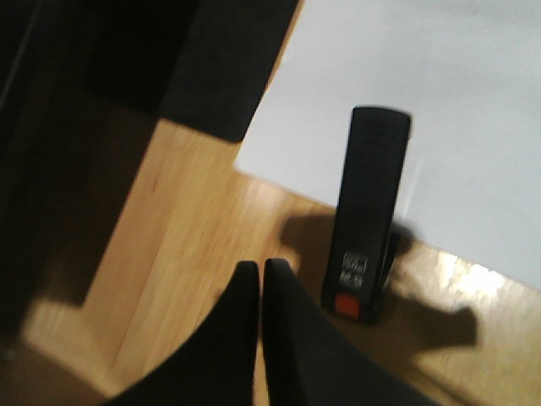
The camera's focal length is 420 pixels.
proximity winner the paper at pixel column 423, row 101 vs the stapler at pixel column 368, row 220: The stapler.
the stapler at pixel column 368, row 220 width, estimated: 3 cm.
length estimate for the stapler at pixel column 368, row 220: 13 cm.
